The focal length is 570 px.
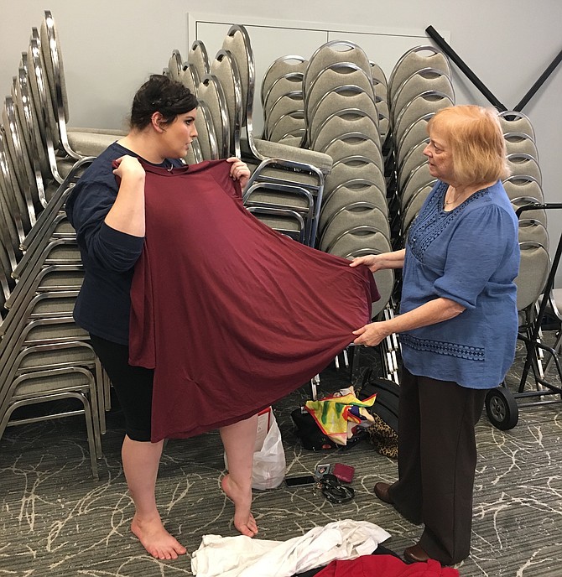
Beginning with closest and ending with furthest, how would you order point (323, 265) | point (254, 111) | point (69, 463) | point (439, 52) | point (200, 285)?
1. point (200, 285)
2. point (323, 265)
3. point (69, 463)
4. point (439, 52)
5. point (254, 111)

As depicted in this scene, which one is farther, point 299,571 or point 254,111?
point 254,111

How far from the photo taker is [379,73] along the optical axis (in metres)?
3.53

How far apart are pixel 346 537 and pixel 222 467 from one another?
760 mm

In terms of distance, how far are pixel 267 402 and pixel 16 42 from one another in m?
2.65

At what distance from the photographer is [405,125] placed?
316cm

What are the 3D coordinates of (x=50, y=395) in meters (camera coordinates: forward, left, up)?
(2.40, 0.96, -0.45)

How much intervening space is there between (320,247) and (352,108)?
702mm

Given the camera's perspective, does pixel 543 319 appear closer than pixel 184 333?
No

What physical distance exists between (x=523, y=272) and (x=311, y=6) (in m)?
2.21

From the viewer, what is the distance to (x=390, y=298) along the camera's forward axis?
315 centimetres

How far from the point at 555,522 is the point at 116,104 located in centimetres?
320

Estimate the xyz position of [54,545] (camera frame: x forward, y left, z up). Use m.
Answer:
(2.05, 0.81, -0.92)

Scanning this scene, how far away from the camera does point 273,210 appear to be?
2580mm

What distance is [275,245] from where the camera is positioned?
208cm

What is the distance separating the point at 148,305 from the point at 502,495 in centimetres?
168

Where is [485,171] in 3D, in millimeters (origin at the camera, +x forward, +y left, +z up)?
(1611, -573, 328)

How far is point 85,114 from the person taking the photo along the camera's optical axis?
351cm

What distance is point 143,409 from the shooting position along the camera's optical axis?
1.87 meters

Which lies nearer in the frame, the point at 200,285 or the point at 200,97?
the point at 200,285

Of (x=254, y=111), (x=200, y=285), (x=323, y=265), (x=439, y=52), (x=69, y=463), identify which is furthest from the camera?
(x=254, y=111)

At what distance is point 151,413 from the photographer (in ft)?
6.05

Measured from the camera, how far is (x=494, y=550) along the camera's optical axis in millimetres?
2070
